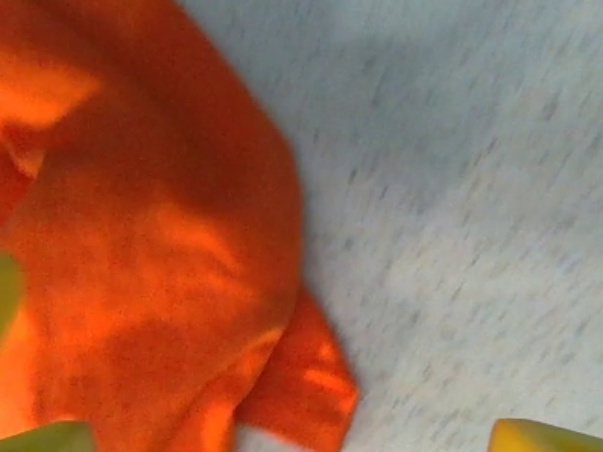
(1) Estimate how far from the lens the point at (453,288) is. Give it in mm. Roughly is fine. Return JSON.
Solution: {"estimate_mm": 250}
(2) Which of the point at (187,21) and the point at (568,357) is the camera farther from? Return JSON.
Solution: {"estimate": "point at (187,21)"}
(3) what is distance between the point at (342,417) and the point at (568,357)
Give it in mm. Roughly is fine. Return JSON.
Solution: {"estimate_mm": 93}
